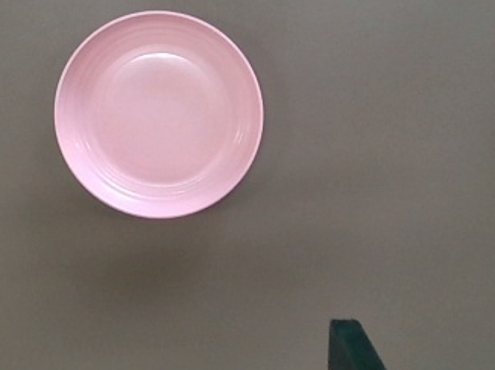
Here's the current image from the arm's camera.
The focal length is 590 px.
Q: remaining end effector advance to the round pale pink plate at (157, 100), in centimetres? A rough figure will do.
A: 42
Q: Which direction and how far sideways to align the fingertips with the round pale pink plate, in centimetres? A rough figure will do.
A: 3 left
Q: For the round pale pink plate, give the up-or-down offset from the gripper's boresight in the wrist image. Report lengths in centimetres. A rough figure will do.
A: 4 up
